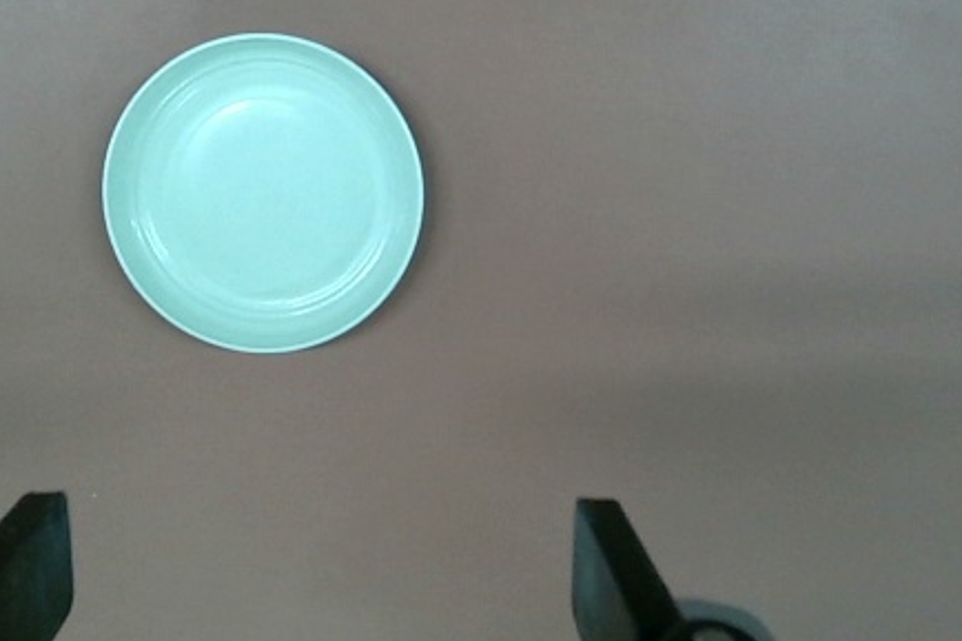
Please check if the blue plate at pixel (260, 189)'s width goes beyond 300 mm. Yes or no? no
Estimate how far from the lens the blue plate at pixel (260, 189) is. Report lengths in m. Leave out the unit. 0.548
